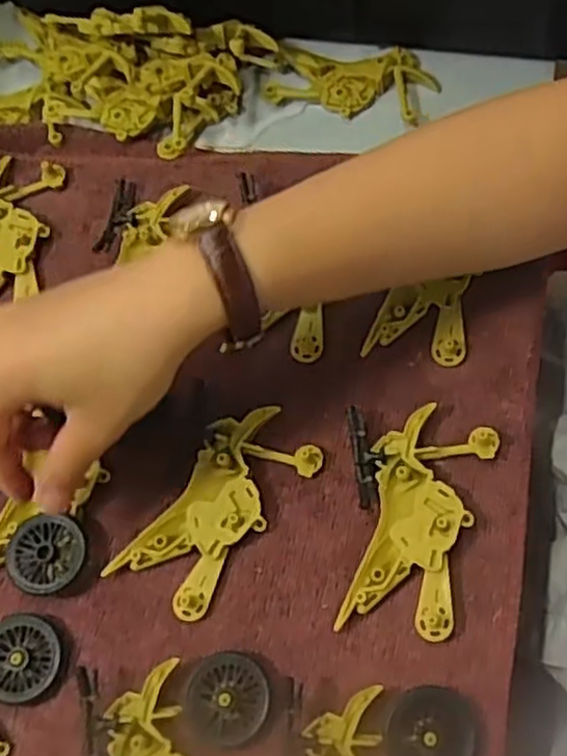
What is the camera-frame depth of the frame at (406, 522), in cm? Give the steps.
Edge pixels: (479, 426), (425, 641)
Physical size parallel to the image plane: about 10.0 cm
Apparent size = sqrt((479 - 425)^2 + (641 - 426)^2) = 222 px
Focal length: about 760 px
Depth = focal length * physical size / apparent size = 760 * 10.0 / 222 = 34.2 cm
